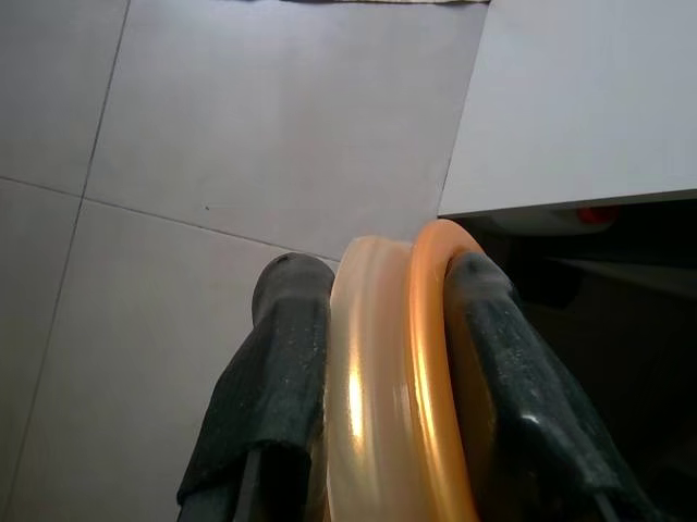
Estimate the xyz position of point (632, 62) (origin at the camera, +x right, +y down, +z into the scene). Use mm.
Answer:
(218, -155, 341)

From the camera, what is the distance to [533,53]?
500 millimetres

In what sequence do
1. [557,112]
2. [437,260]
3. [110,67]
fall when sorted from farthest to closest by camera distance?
[110,67], [557,112], [437,260]

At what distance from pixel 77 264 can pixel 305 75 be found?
40.8 centimetres

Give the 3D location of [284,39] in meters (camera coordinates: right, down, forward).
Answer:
(-0.093, -0.308, 0.611)

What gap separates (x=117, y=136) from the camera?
1.941 ft

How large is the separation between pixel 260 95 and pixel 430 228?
0.580 metres

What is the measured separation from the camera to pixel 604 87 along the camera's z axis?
36.6 centimetres

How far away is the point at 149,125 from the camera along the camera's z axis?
1.954ft

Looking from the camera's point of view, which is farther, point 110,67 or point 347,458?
point 110,67

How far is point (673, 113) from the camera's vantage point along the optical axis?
294 millimetres

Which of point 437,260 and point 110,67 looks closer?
point 437,260

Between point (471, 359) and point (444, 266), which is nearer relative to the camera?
point (471, 359)

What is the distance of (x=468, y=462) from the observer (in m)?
0.065

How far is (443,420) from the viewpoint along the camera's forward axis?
6.4 cm

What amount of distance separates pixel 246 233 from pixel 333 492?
59.0 centimetres

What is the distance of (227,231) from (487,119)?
15.23 inches

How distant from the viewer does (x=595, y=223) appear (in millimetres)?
455

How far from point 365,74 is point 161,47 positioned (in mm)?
278

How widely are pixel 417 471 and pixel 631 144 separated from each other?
350 mm

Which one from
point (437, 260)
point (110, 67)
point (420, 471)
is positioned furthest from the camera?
point (110, 67)

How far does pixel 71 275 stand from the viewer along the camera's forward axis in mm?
603

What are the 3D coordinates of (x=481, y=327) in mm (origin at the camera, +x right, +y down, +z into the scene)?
(20, 10, 67)
